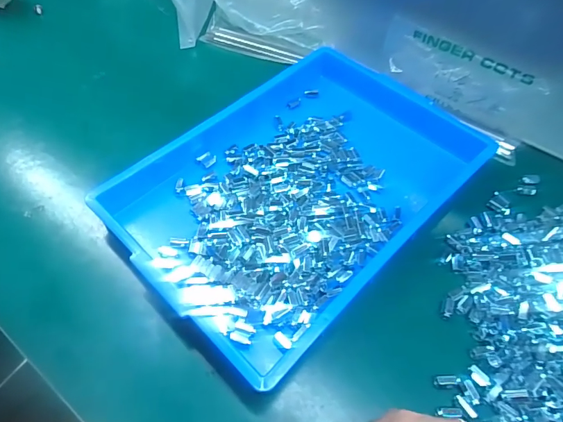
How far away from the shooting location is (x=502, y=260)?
454 millimetres

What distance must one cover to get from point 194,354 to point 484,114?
476 millimetres

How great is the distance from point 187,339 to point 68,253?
178 mm

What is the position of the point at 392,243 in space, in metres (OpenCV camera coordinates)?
(0.116, 0.035, 0.445)

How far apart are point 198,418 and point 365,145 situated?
388 millimetres

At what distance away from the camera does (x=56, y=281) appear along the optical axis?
43.7cm

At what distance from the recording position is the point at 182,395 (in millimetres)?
383

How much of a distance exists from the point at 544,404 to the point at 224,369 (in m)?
0.287

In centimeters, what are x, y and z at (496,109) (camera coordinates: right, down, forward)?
(28.0, -13.3, 56.2)

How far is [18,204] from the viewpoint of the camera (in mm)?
487

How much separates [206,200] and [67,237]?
16.9 centimetres

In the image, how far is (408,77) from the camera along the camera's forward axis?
590 millimetres

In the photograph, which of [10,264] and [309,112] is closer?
[10,264]

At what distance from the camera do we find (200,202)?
0.497 metres

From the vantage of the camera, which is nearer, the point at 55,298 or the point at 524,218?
the point at 55,298

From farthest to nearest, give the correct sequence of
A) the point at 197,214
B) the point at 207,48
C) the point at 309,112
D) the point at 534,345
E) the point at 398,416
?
the point at 207,48 > the point at 309,112 > the point at 197,214 > the point at 534,345 > the point at 398,416

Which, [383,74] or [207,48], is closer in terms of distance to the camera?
[383,74]

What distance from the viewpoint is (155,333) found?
40.9cm

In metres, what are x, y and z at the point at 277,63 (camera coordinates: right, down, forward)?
(-0.008, -0.241, 0.675)

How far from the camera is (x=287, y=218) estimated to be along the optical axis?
1.542 ft

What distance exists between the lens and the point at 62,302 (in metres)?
0.425

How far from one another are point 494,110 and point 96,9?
2.404 feet

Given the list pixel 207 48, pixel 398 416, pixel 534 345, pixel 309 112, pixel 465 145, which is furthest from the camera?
pixel 207 48
